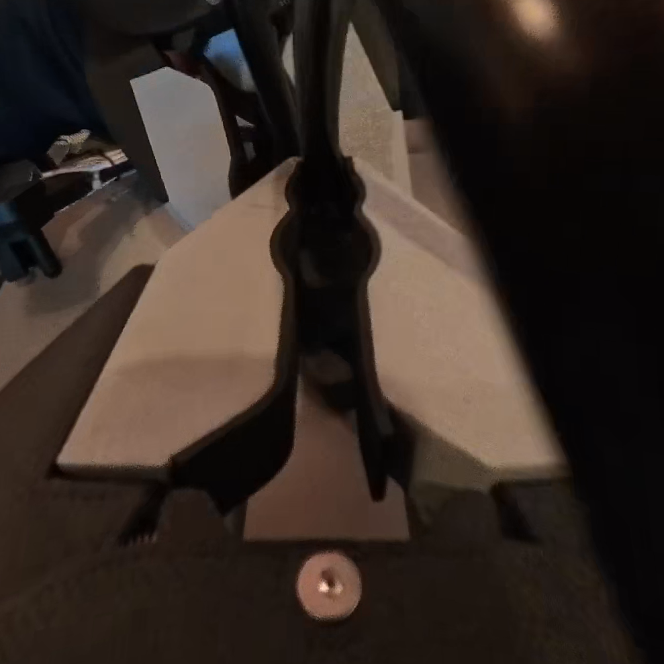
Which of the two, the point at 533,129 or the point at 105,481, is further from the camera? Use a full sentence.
In this photo, of the point at 533,129 and the point at 105,481, the more distant one is the point at 105,481.
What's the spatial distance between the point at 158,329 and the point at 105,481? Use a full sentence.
The direct distance between the point at 158,329 and the point at 105,481 works out to 2.4 centimetres.
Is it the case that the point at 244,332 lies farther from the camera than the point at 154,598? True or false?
True.
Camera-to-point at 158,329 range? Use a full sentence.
Looking through the camera, the point at 158,329 is about 8.4 centimetres away.
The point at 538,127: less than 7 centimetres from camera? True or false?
True.
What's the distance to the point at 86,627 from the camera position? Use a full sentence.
The distance between the lens and the point at 86,627 is 5.3 centimetres.
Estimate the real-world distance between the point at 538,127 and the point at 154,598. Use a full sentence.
The direct distance between the point at 538,127 and the point at 154,598 works out to 5.1 centimetres.
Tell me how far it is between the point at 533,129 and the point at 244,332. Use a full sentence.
The distance separating the point at 533,129 and the point at 244,332 is roughly 5.8 centimetres.
